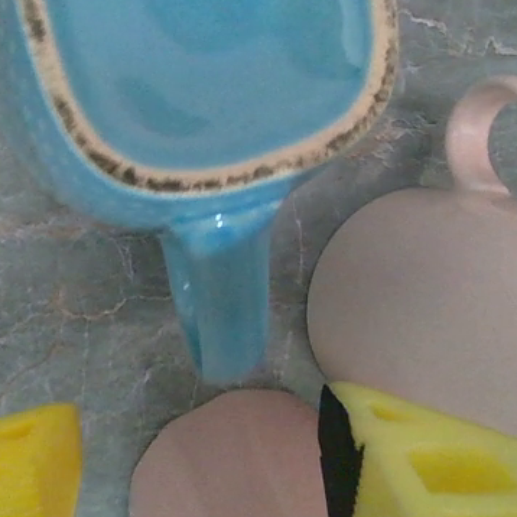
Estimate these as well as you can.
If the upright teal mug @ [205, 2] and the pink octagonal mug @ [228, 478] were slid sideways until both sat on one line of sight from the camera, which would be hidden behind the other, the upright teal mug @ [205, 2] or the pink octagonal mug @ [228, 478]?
The pink octagonal mug.
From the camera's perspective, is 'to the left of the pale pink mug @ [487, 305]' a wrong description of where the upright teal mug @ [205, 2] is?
No.
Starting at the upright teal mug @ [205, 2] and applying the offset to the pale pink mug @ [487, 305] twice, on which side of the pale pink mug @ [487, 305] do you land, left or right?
Right.
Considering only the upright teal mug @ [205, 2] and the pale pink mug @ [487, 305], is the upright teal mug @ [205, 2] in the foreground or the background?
The foreground.
